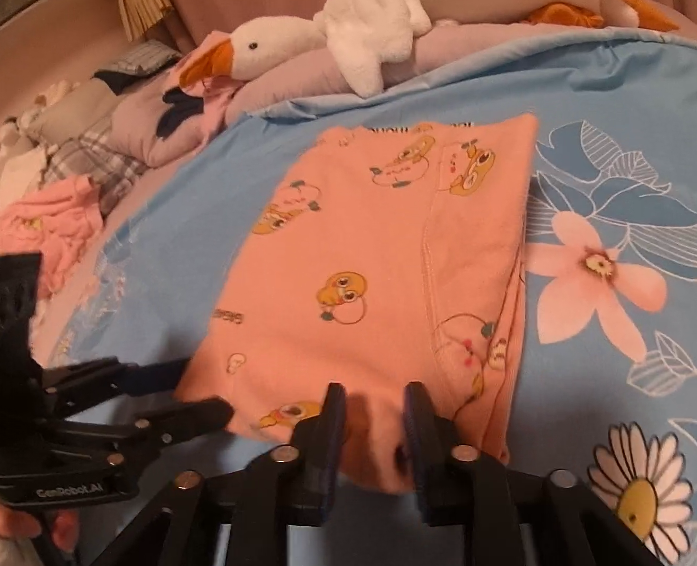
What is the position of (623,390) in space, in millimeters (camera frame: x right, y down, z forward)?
(107, 40, 89)

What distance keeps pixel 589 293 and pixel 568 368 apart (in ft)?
0.136

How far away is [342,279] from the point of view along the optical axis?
0.158 m

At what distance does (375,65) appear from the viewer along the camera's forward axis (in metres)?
0.340

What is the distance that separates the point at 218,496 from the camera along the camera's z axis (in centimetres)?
6.4

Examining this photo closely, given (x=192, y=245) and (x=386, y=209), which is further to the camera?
(x=192, y=245)

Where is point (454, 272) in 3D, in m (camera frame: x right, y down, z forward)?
(0.043, -0.005, 0.130)

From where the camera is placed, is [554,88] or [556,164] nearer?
[556,164]

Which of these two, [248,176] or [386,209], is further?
[248,176]

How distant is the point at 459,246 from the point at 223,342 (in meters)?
0.132

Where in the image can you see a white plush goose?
[379,15]

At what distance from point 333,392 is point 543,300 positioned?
0.103m

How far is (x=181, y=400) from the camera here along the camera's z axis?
17.0 cm

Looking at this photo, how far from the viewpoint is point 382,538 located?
0.093 m

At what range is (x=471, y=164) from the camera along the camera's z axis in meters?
0.157

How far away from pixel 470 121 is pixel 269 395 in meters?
0.273

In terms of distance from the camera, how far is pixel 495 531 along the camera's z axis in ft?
0.148

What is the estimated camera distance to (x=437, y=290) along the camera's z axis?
5.11 inches
